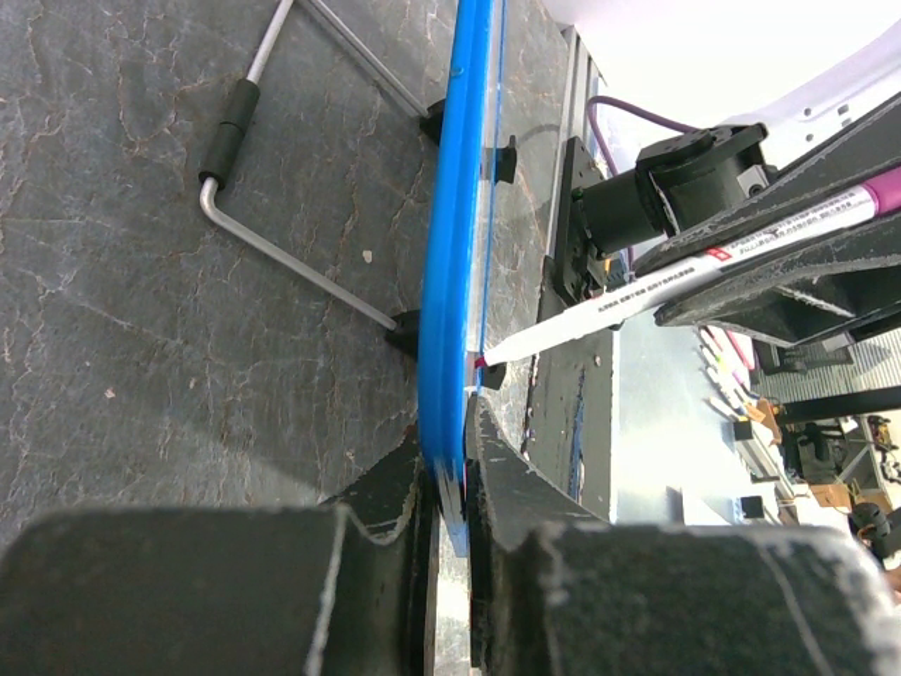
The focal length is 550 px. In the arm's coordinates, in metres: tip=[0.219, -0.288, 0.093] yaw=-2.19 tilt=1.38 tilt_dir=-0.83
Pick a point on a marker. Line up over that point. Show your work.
Marker: at (874, 197)
Where the gripper would land: (268, 458)
Gap right in the picture ≈ 0.069 m
Gap up in the picture ≈ 0.059 m
Picture right, in the arm's axes = (cos(yaw), sin(yaw)) = (cos(-2.19), sin(-2.19)) = (-0.580, -0.814)
Picture up, in the arm's axes = (-sin(yaw), cos(yaw)) = (0.814, -0.580)
Move = gap right × picture right + gap up × picture up = 0.069 × (-0.580, -0.814) + 0.059 × (0.814, -0.580) = (0.008, -0.090) m
Target = tip + move = (0.219, -0.288) + (0.008, -0.090) = (0.227, -0.378) m
Length of the move = √(0.008² + (-0.090)²) = 0.090 m
Lined up to begin with (within 0.02 m)? 0.090 ≥ 0.02, so no
